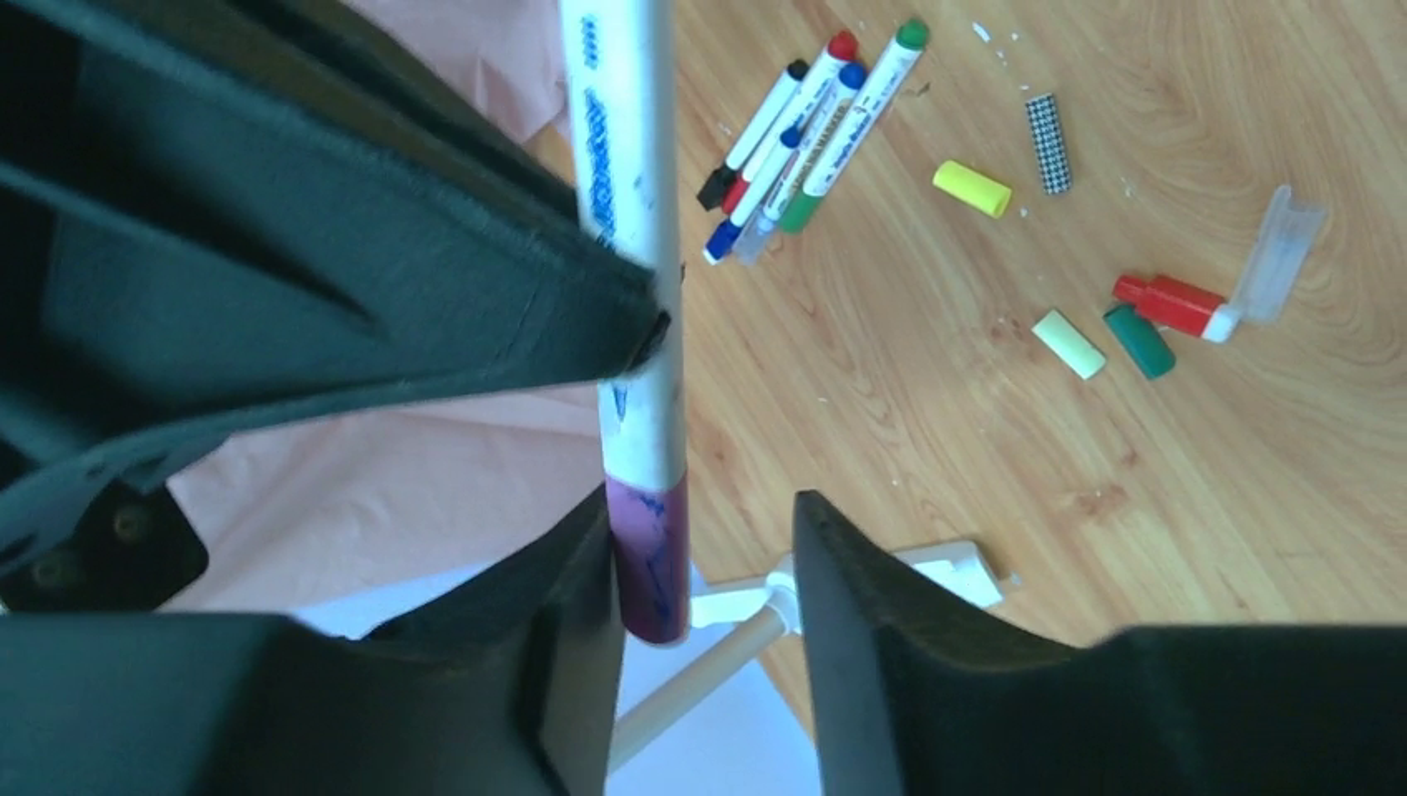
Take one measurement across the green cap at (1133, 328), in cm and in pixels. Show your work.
True size ~ 3.2 cm
Edges: (1115, 304), (1165, 372)
Size in the image = sqrt((1165 - 1115)**2 + (372 - 304)**2) = 84 px
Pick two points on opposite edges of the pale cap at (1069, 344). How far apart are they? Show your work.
True size ~ 3.1 cm
Edges: (1042, 317), (1097, 373)
Size in the image = sqrt((1097 - 1042)**2 + (373 - 317)**2) = 78 px
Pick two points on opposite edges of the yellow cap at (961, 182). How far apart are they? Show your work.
True size ~ 3.2 cm
Edges: (936, 170), (1006, 205)
Size in the image = sqrt((1006 - 936)**2 + (205 - 170)**2) = 78 px
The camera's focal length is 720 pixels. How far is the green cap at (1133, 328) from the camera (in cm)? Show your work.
Depth = focal length * true size / size in the image = 720 * 3.2 / 84 = 27.4 cm
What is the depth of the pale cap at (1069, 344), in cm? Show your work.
Depth = focal length * true size / size in the image = 720 * 3.1 / 78 = 28.6 cm
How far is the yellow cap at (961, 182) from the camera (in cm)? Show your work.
Depth = focal length * true size / size in the image = 720 * 3.2 / 78 = 29.5 cm
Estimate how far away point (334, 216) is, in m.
0.09
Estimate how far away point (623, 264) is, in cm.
8.9
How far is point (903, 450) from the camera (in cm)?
40.5
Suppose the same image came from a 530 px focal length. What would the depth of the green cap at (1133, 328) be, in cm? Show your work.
Depth = focal length * true size / size in the image = 530 * 3.2 / 84 = 20.2 cm
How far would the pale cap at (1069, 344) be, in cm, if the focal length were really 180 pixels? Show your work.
Depth = focal length * true size / size in the image = 180 * 3.1 / 78 = 7.2 cm
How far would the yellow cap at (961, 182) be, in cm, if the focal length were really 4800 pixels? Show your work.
Depth = focal length * true size / size in the image = 4800 * 3.2 / 78 = 196.9 cm
